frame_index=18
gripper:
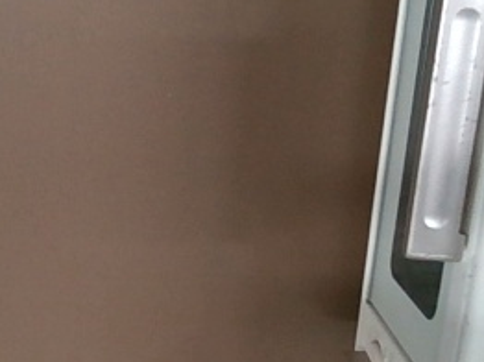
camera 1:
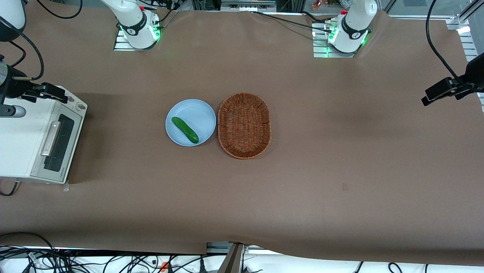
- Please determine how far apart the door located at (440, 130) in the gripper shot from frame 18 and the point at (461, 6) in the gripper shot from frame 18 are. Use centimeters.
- approx. 5.5 cm
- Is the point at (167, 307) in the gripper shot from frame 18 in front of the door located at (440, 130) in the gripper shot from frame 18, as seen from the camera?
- no
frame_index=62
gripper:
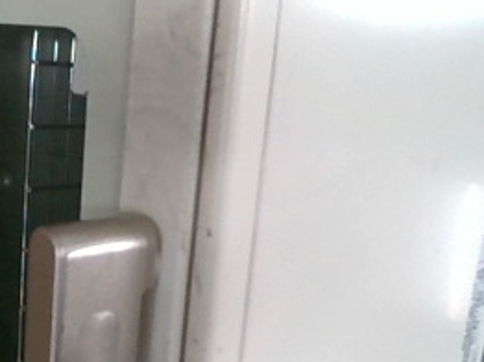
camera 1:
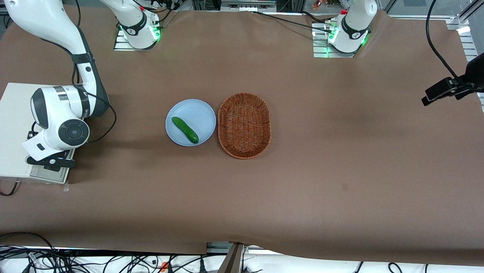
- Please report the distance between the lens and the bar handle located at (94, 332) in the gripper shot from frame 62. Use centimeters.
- approx. 14.8 cm
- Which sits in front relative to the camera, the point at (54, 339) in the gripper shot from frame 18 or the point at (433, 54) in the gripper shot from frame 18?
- the point at (433, 54) in the gripper shot from frame 18
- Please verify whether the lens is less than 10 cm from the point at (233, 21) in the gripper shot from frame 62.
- no
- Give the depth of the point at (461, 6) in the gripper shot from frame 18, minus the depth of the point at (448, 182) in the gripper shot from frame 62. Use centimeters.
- 8.0 cm
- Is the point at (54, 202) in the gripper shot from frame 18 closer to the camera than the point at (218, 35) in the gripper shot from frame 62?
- no
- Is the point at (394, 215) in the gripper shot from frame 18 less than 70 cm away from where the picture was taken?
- yes
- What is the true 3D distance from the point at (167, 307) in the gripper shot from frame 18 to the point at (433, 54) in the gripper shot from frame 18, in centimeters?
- approx. 29.6 cm
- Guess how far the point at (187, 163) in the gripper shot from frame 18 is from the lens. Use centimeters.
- approx. 52.3 cm
